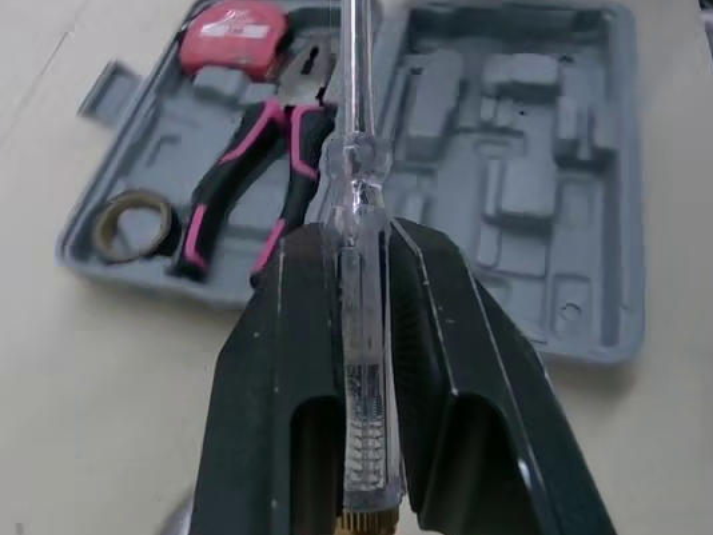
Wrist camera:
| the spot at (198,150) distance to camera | 28.1 cm |
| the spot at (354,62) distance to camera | 11.6 cm |
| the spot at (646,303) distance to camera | 20.6 cm |
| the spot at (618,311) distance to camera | 19.7 cm |
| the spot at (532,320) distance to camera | 20.2 cm |
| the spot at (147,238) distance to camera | 25.6 cm |
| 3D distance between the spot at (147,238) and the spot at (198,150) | 5.8 cm |
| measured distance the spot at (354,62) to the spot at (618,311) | 14.1 cm |
